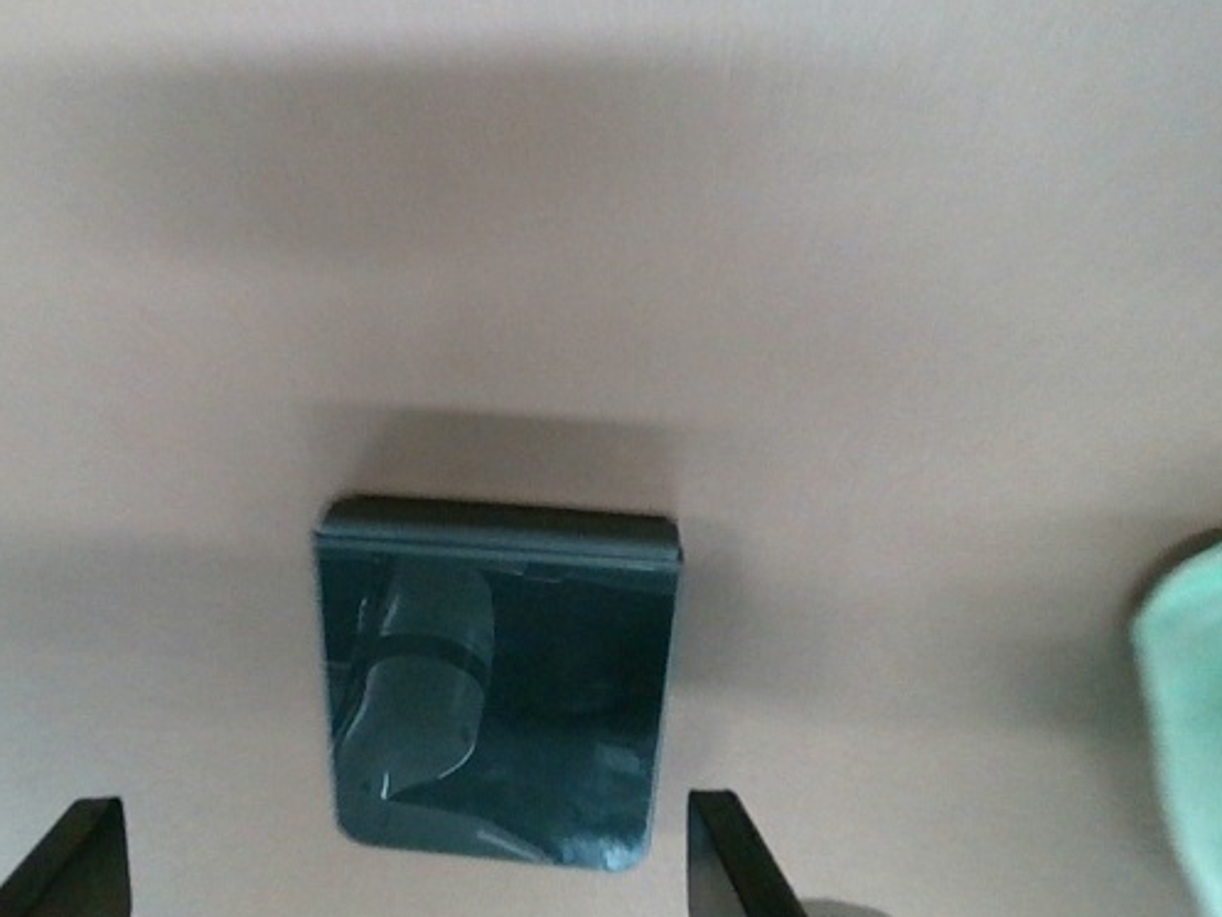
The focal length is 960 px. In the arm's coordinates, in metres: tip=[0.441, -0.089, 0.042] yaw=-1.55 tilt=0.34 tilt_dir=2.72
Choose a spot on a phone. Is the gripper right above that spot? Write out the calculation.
Phone: pixel (505, 682)
Where the gripper would land: (441, 686)
Gap right in the image ≈ 0.013 m
Gap up in the image ≈ 0.002 m
Image right, in the arm's axes = (cos(yaw), sin(yaw)) = (cos(-1.55), sin(-1.55)) = (0.021, -1.000)
Image up, in the arm's axes = (-sin(yaw), cos(yaw)) = (1.000, 0.021)
Move = gap right × image right + gap up × image up = 0.013 × (0.021, -1.000) + 0.002 × (1.000, 0.021) = (0.002, -0.013) m
Target = tip + move = (0.441, -0.089) + (0.002, -0.013) = (0.443, -0.102) m
Distance to move = √(0.002² + (-0.013)²) = 0.013 m
Lined up (within 0.02 m)? 0.013 < 0.02, so yes
